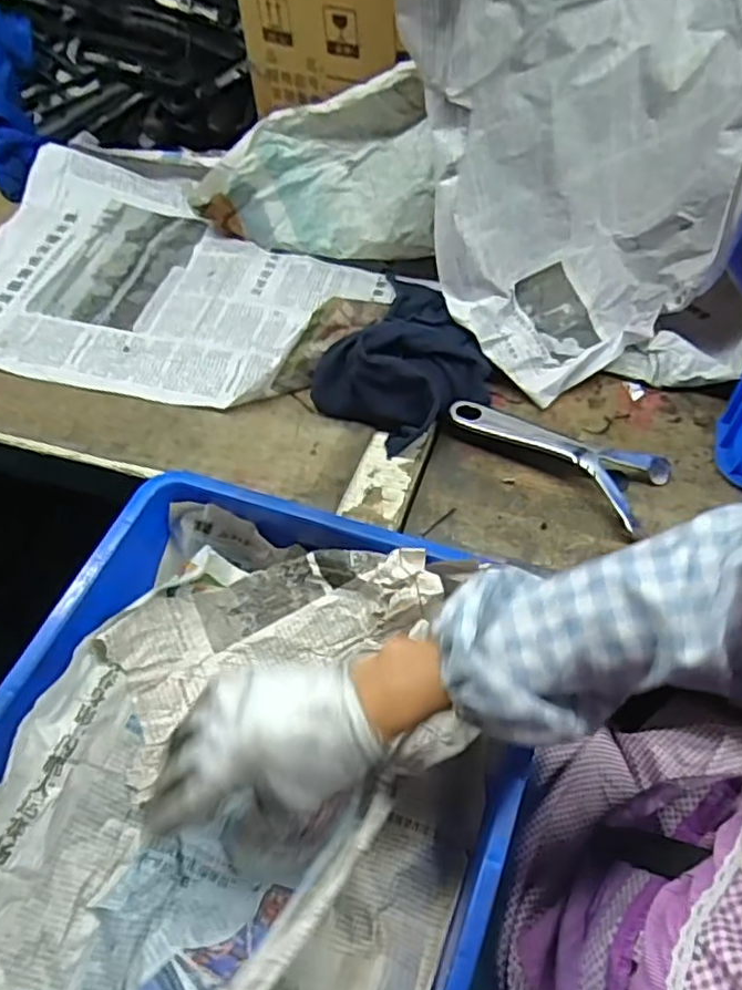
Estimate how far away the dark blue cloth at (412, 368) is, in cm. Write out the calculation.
Endpoints: (318, 412), (440, 293)
Real span ~ 15.9 cm
Span in pixels = sqrt((440 - 318)**2 + (412 - 293)**2) = 170 px
Focal length ~ 680 px
Distance from the camera = focal length * real span / span in pixels = 680 * 15.9 / 170 = 63.6 cm
